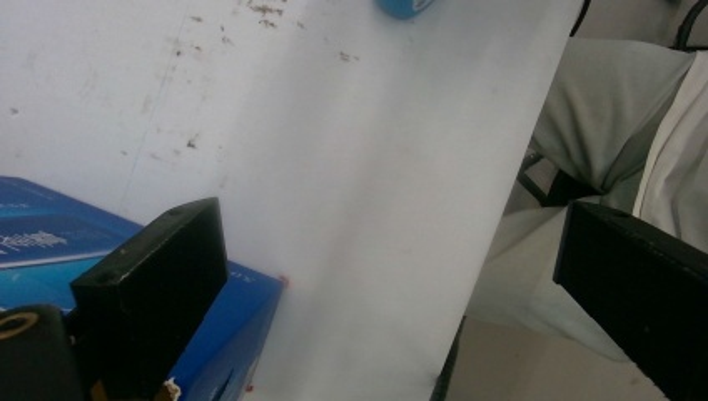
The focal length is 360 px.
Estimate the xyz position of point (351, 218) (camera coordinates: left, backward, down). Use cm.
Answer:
(0.2, -29.5, 1.4)

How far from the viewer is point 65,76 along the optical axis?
0.30 metres

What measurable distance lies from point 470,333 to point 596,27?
86.8 centimetres

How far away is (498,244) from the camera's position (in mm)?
442

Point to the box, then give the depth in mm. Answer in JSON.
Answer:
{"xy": [34, 238], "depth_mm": 201}

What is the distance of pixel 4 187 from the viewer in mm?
263

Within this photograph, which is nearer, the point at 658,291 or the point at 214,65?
the point at 658,291

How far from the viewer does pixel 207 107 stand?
29.7 cm

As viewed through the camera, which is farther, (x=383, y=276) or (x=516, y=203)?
(x=516, y=203)

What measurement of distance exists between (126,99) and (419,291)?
29.0cm

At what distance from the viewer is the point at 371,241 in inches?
11.59

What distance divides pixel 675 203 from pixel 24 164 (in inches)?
24.44

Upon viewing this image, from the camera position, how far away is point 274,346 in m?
0.30

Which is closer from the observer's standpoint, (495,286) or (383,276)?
(383,276)

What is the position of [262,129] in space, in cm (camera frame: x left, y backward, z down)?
(7.4, -29.6, -5.8)

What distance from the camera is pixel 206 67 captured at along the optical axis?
0.972 ft

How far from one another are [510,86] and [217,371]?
283 mm

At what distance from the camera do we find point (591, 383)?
97.9 centimetres
